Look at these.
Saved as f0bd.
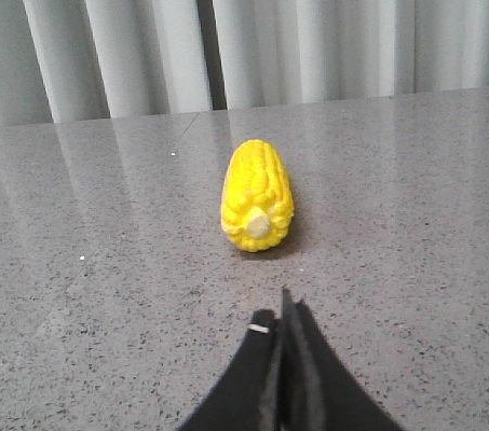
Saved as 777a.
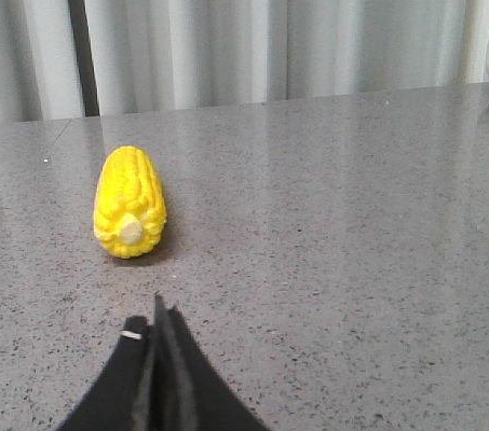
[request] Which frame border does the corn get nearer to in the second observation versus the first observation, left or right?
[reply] Left
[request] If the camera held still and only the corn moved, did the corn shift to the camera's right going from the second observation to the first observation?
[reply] Yes
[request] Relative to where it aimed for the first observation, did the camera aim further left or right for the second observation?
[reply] Right
